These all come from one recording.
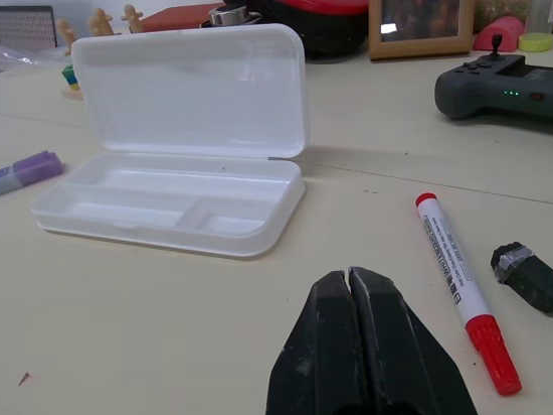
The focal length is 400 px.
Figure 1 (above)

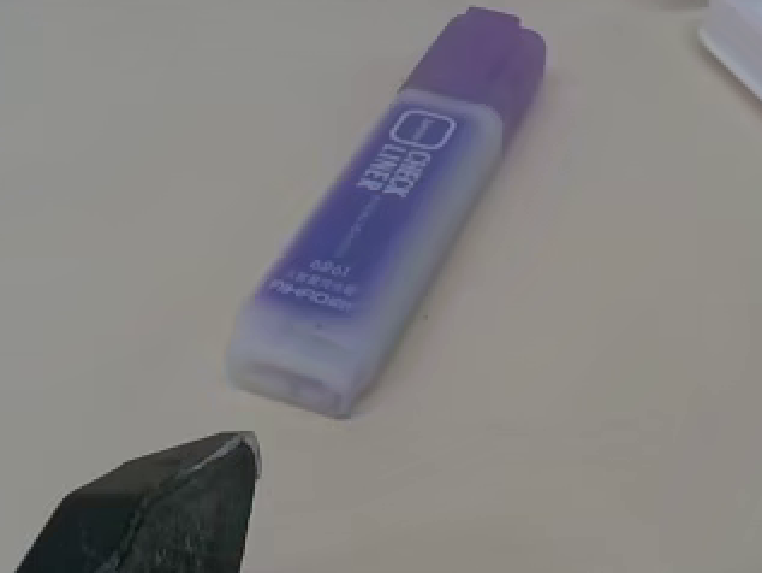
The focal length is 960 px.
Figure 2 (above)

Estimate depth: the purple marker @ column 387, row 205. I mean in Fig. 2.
The depth is 7.0 in.
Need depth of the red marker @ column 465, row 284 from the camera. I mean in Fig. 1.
I'd estimate 7.5 in.
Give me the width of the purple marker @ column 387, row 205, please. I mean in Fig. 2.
Close to 1.0 in.
